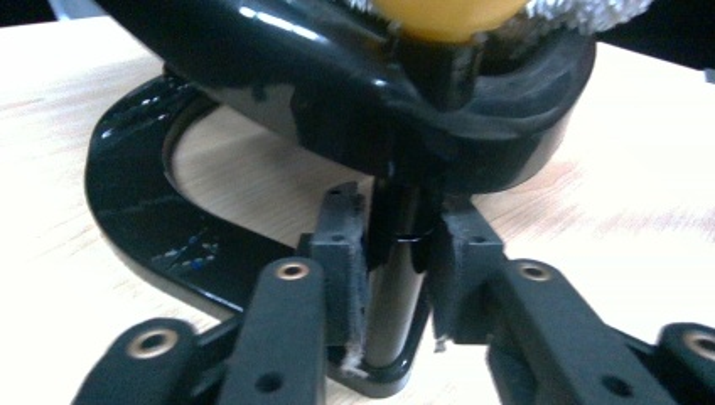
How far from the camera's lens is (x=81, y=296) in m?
0.151

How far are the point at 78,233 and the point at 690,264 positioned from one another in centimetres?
30.8

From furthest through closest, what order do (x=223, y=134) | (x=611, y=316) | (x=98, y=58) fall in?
(x=98, y=58) → (x=223, y=134) → (x=611, y=316)

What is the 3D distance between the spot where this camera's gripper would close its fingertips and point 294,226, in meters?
0.086

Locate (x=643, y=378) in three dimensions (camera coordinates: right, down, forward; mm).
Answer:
(38, 23, 49)

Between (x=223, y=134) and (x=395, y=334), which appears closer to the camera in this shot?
(x=395, y=334)

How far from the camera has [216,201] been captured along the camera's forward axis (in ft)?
0.654

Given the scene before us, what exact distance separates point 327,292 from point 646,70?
1.617 ft

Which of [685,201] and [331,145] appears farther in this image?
[685,201]

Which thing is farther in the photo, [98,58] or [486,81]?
[98,58]

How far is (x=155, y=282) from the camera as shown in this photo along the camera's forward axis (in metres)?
0.152

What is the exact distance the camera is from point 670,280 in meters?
0.178

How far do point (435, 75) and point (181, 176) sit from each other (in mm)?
189

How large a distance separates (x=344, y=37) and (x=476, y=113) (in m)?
0.029

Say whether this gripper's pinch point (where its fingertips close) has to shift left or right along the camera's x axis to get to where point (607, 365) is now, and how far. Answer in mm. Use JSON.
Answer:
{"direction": "right", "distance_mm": 25}

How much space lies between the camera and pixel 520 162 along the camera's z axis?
7.5 cm

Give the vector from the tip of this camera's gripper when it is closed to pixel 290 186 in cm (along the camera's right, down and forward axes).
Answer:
(-4.8, -1.7, 9.9)

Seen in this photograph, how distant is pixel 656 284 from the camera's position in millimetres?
176

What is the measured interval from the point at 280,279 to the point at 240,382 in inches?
0.92

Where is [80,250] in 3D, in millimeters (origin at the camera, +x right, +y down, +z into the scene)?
(-129, 22, 169)

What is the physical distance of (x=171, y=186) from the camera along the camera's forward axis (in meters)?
0.186

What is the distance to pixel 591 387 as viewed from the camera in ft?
0.155

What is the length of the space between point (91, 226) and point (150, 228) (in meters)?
0.041

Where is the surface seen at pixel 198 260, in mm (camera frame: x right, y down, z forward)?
(-66, 24, 150)

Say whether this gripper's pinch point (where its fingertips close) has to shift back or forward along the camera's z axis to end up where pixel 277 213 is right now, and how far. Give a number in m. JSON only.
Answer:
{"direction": "forward", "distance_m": 0.081}

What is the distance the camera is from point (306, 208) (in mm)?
199

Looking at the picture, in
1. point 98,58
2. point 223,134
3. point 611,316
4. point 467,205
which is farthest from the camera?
point 98,58
